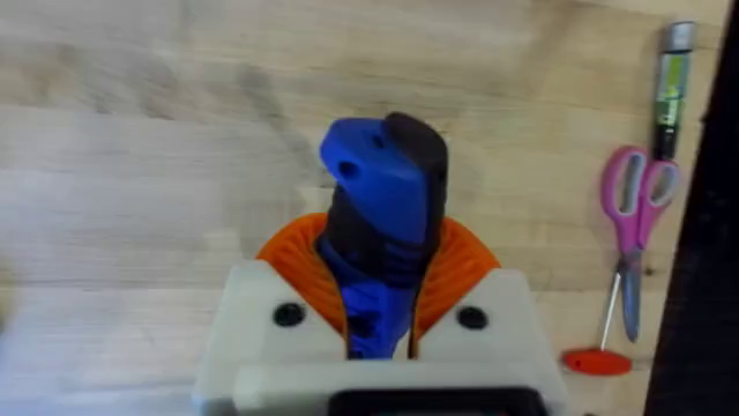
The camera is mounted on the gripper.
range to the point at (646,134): 42.4cm
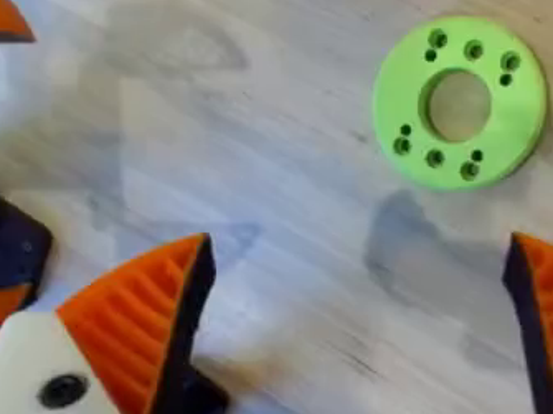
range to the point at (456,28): 29.7cm
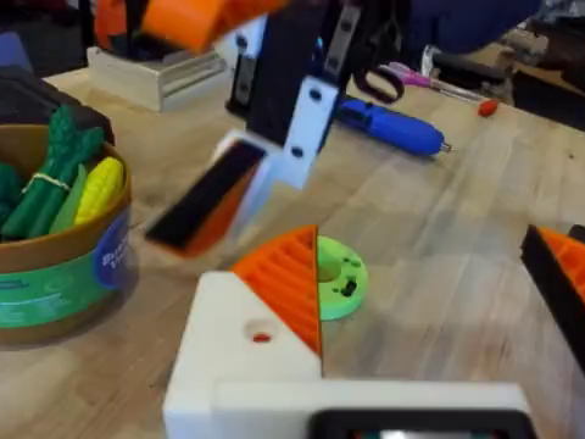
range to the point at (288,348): 15.0cm
